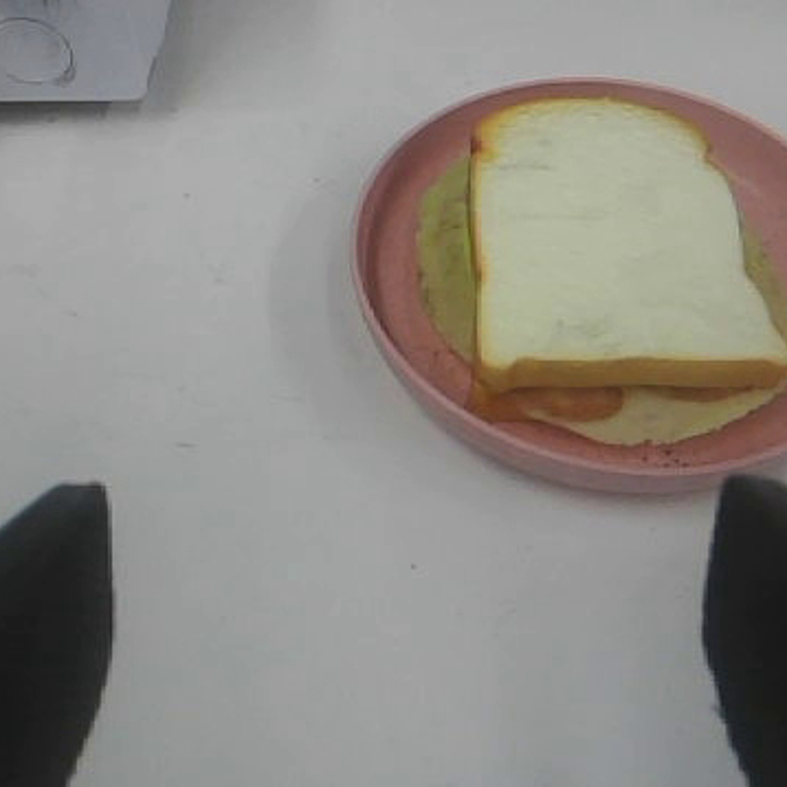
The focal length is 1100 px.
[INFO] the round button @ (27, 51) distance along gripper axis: 39.1 centimeters
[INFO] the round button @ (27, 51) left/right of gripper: left
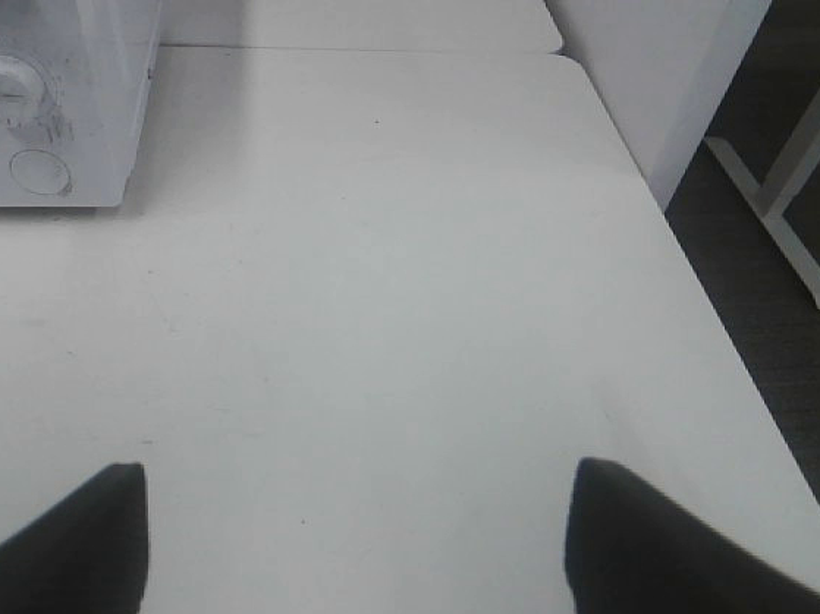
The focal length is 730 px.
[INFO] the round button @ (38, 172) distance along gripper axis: 38.0 centimeters
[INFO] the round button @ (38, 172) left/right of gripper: left
